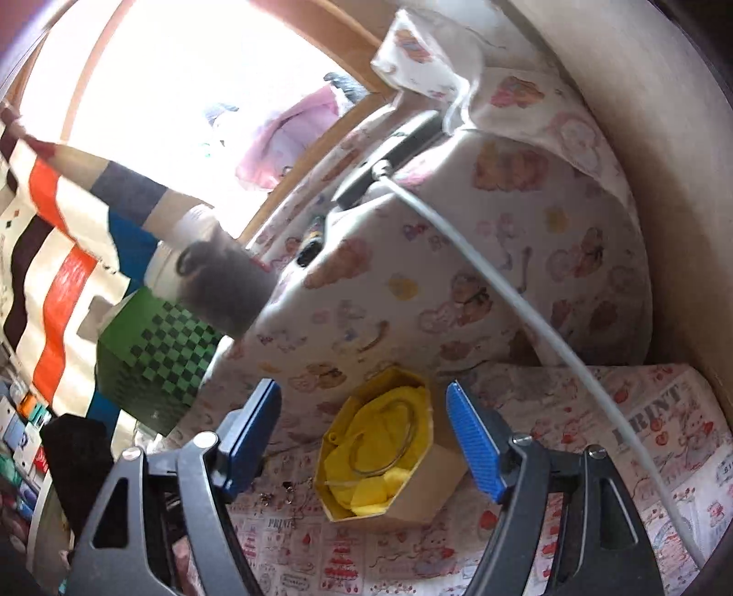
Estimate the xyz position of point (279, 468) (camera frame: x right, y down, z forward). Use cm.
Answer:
(-11.3, 21.0, 31.8)

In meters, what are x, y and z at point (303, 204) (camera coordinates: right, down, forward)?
(-0.059, -0.102, 0.254)

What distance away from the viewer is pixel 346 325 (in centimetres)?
18.6

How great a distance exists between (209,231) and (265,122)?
0.597 ft

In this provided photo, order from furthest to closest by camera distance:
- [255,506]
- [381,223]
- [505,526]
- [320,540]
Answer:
[255,506] > [320,540] > [381,223] > [505,526]

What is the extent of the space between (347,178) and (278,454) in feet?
1.143

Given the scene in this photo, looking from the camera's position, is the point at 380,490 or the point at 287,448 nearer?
the point at 380,490

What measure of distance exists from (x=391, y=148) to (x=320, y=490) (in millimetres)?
252

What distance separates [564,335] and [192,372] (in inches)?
14.91

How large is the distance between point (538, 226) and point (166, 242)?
0.264 meters

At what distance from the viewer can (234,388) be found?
0.254 meters

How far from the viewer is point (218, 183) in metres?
0.598

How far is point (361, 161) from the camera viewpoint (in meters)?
0.214

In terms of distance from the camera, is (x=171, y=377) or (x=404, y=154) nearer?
(x=404, y=154)

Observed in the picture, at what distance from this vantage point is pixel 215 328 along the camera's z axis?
240mm

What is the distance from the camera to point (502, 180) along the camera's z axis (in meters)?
0.123

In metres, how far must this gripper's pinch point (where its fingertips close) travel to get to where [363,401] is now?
0.125

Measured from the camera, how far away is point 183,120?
1.565 feet

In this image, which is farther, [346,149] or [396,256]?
[346,149]

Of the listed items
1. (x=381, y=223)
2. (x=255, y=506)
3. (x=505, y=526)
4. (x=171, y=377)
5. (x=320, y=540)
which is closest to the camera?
(x=505, y=526)

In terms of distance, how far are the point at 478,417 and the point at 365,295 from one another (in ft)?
0.353

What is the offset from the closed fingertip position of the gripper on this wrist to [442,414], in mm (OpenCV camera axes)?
(47, 28, 30)

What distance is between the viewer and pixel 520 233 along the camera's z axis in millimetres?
141

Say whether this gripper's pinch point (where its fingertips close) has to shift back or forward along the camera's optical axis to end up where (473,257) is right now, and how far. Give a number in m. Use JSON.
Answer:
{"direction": "back", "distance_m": 0.038}

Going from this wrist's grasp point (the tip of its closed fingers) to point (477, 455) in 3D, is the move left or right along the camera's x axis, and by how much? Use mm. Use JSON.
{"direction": "right", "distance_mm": 34}

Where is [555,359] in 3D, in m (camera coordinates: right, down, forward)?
(0.137, 0.036, 0.166)

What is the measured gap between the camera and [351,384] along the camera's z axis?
238 mm
